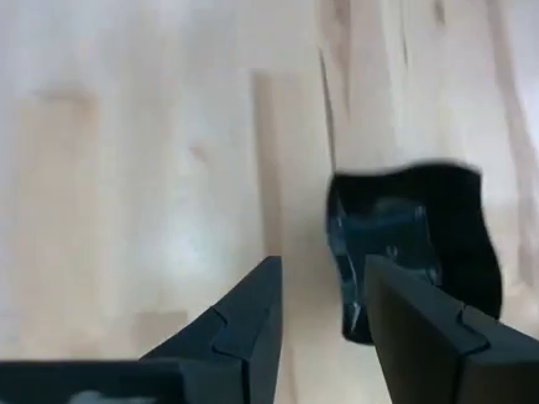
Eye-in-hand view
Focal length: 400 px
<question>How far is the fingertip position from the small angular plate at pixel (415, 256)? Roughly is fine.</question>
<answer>approx. 13 centimeters</answer>
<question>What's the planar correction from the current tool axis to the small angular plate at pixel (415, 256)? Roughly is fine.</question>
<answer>right 6 centimeters, down 5 centimeters</answer>
